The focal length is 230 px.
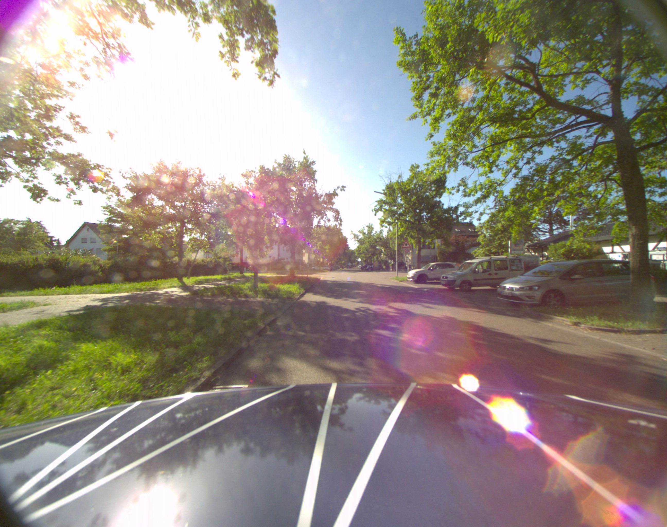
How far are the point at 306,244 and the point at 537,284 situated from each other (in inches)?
728

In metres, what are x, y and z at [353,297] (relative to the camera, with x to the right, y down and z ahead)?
(0.95, 1.53, 11.65)

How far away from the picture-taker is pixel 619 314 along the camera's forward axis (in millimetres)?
6390

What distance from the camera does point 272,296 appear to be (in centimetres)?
1097

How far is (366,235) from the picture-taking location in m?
54.8

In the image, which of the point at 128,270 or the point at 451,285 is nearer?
the point at 451,285

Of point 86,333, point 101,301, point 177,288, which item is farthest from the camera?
point 177,288

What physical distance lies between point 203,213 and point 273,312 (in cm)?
1220

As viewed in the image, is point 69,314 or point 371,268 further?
point 371,268

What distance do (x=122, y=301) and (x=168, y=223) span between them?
7.95m

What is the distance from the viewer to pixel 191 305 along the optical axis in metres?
8.87

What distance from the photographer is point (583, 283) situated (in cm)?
715

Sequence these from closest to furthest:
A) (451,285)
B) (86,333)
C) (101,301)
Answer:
(86,333) → (101,301) → (451,285)

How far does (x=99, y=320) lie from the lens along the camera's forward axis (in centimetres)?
591

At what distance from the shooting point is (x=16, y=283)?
47.3ft

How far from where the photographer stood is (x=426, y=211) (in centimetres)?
1936

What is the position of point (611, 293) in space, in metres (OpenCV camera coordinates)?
(8.58, 0.85, 7.27)

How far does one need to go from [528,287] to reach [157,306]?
13.0 metres

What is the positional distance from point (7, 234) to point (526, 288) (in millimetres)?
101151

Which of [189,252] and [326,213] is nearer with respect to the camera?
[326,213]

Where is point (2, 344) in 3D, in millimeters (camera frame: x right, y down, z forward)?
(-6089, 1438, 4297)

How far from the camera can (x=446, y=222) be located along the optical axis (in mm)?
18820

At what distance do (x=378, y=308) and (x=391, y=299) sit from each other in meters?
2.40
